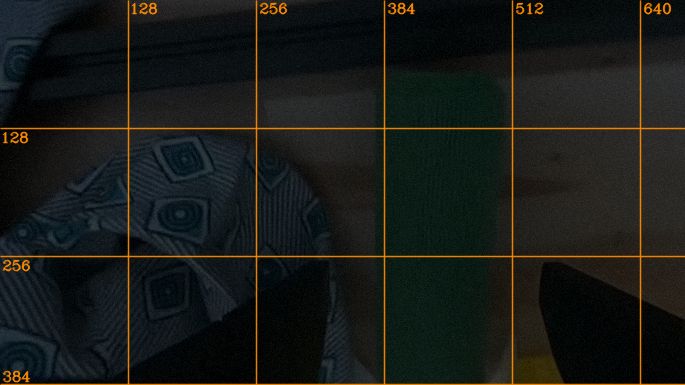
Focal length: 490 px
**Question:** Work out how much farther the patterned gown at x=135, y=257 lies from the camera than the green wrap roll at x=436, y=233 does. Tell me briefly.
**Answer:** It's 0.9 inches farther away.

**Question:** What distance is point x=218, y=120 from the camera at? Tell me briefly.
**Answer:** The camera is 7.1 inches from point x=218, y=120.

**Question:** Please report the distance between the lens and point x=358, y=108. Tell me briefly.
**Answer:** About 6.7 inches.

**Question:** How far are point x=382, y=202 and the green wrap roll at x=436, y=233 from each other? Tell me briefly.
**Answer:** Roughly 0.8 inches.

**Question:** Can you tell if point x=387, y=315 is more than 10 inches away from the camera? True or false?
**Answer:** false

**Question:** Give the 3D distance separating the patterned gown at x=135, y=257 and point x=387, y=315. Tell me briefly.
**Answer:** Close to 3.3 inches.

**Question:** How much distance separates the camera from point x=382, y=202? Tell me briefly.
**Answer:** Depth: 5.8 inches.

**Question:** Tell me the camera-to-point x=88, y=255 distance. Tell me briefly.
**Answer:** Somewhere near 6.0 inches.

